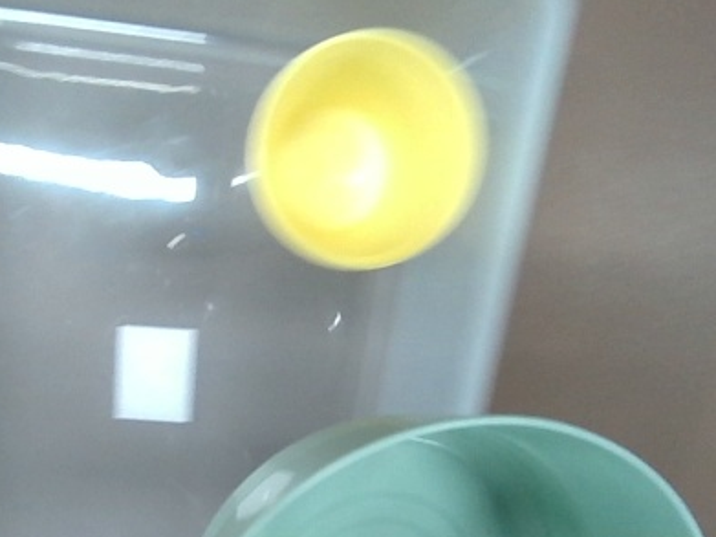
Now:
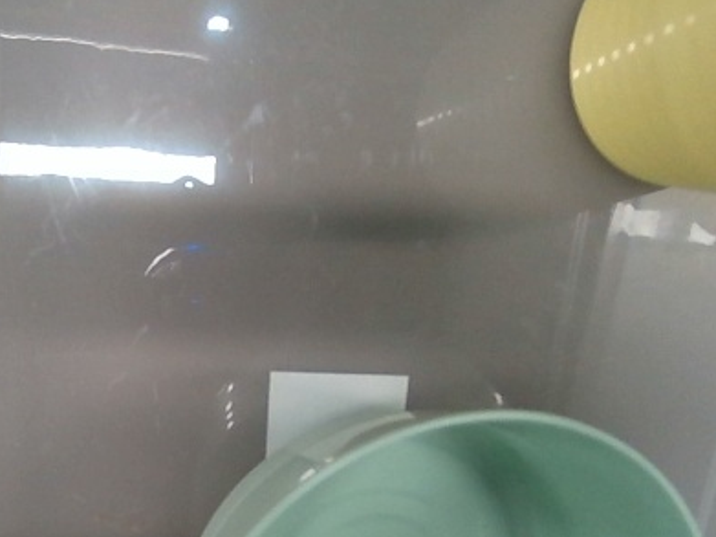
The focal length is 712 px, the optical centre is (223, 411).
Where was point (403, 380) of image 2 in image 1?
[189, 333]
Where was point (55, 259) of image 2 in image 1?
[5, 263]
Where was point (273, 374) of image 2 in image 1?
[120, 328]
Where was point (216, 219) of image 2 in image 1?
[89, 245]
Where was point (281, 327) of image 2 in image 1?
[123, 303]
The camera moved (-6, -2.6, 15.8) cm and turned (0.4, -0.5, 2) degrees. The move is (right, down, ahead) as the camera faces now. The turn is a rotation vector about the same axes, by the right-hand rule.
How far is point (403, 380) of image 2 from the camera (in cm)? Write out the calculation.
Match in image 1: (189, 333)
Lens distortion: small
With the camera's turn undone = (189, 333) rotated by (-0.4, 0.5, -2) degrees = (193, 339)
Disparity in x = 193 − 403 = -210 px
Pixels from centre = 193 − 223 = -30 px
Depth = (focal length × move right − pixels from centre × move ahead) / disparity = (712 × (-6) − (-30) × 15.8) / (-210) = (-4272 − (-474)) / (-210) = -3798 / (-210) = 18.1 cm
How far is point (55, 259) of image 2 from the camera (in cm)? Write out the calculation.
Match in image 1: (5, 263)
Lens distortion: small
With the camera's turn undone = (5, 263) rotated by (-0.4, 0.5, -2) degrees = (7, 276)
Disparity in x = 7 − 55 = -48 px
Pixels from centre = 7 − 223 = -216 px
Depth = (focal length × move right − pixels from centre × move ahead) / disparity = (712 × (-6) − (-216) × 15.8) / (-48) = (-4272 − (-3412.8)) / (-48) = -859.2 / (-48) = 17.9 cm
